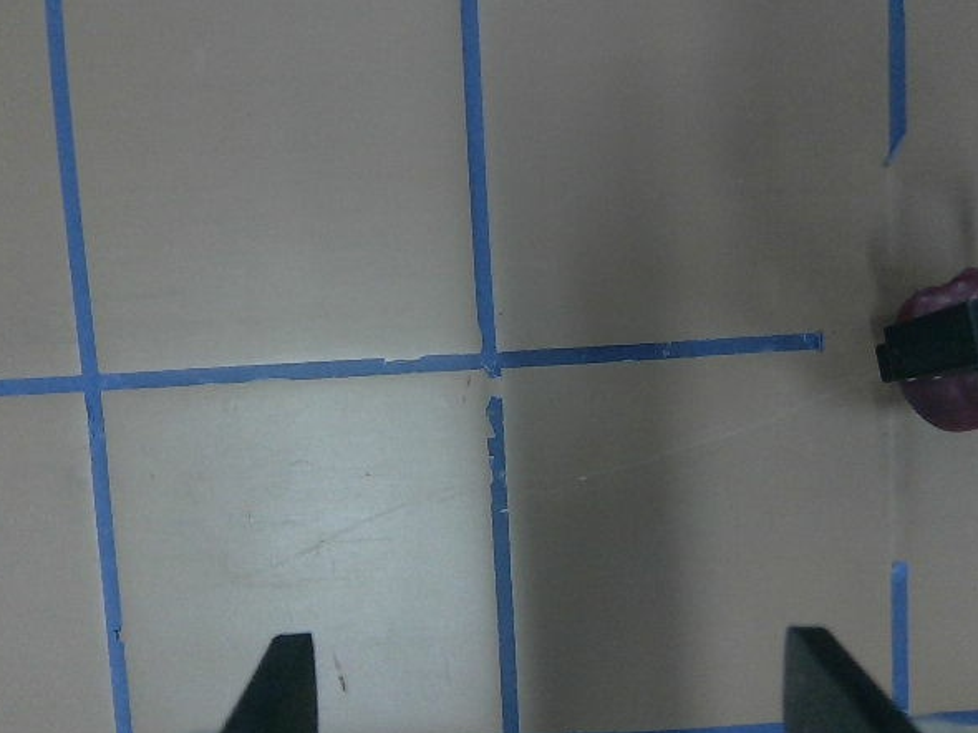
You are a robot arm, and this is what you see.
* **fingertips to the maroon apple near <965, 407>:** 0.337 m
